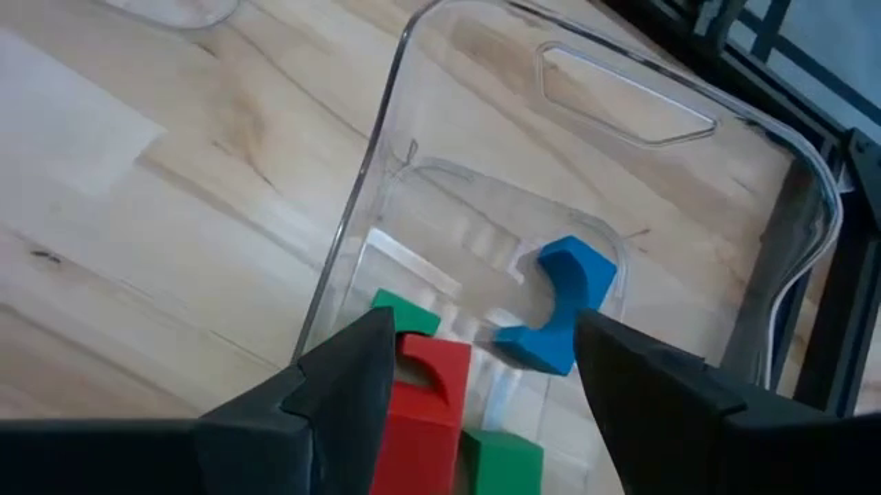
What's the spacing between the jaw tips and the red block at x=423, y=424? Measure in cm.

7.7

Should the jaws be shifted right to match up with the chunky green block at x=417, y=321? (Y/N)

N

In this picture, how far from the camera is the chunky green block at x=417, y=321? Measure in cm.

18.9

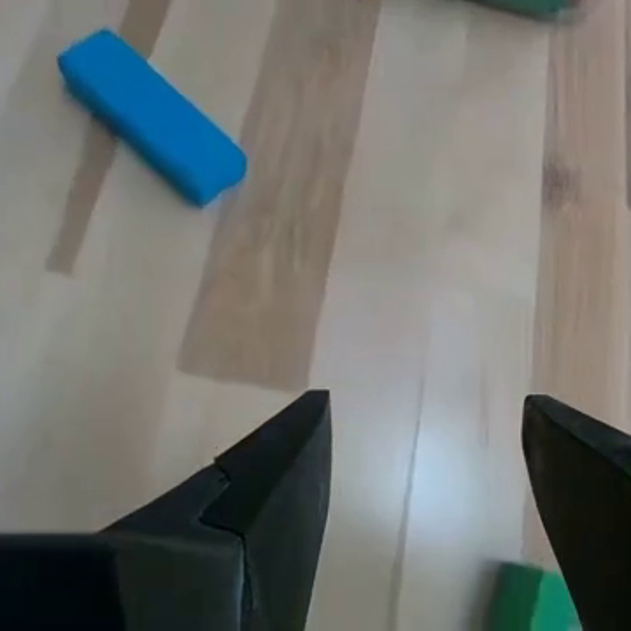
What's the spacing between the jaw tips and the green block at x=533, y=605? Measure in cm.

10.2

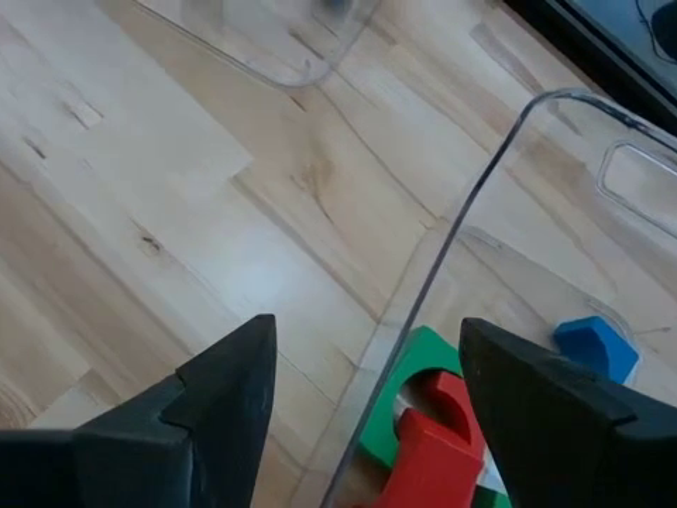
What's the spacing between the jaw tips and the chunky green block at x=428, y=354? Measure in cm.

10.9

